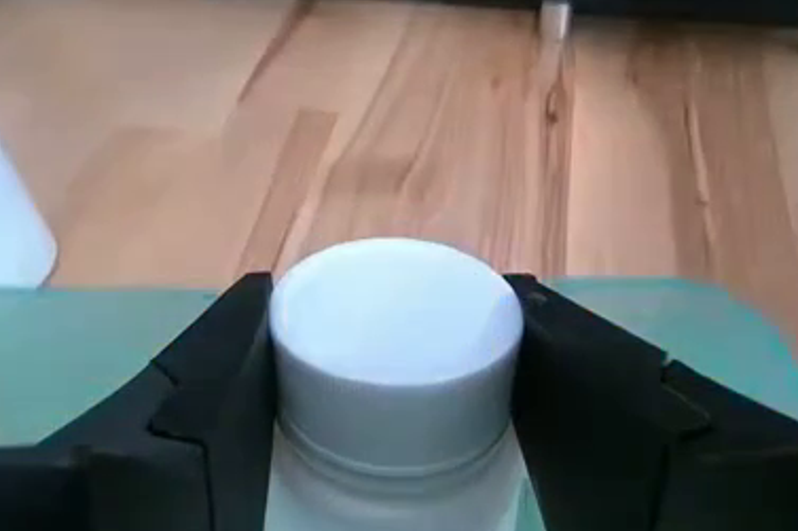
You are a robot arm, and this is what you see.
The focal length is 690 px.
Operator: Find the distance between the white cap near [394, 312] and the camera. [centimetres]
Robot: 9.1 centimetres from the camera.
